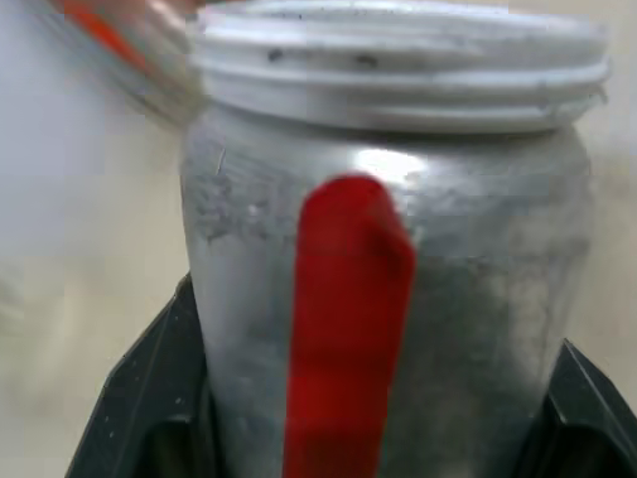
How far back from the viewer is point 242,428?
0.199 ft

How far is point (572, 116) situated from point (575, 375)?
3.3 centimetres

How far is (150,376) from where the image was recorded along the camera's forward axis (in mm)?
61

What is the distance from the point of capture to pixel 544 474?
62 mm

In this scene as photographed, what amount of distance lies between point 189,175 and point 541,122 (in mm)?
41

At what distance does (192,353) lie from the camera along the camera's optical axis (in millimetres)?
64

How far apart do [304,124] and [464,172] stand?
18 mm

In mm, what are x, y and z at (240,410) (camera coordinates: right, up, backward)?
(-9, -21, -60)

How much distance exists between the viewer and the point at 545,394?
0.204 ft

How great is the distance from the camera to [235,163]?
0.056 metres

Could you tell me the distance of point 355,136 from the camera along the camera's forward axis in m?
0.055

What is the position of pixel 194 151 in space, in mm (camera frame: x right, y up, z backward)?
(-15, 11, -60)

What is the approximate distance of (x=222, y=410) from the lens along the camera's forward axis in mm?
62

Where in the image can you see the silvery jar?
[389, 261]

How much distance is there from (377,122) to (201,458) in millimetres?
45
